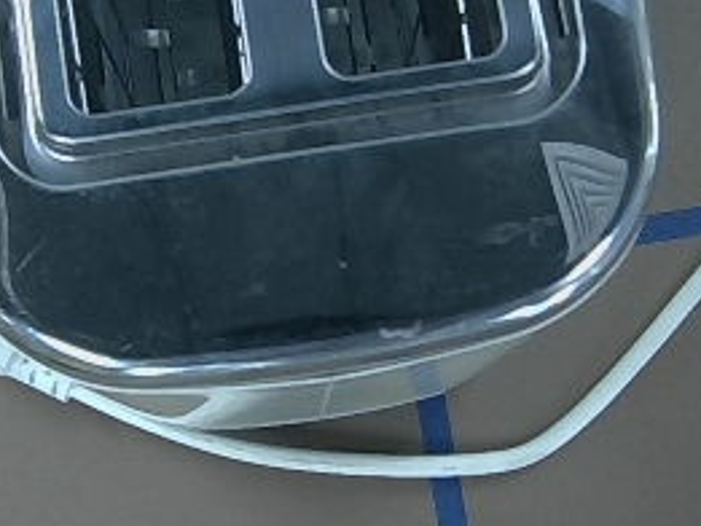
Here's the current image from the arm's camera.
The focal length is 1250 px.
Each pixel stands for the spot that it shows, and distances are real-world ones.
direct distance the spot at [157, 151]–the spot at [487, 100]: 0.07m
depth at the spot at [334, 213]: 0.25m
camera range to the spot at [157, 151]: 0.25m
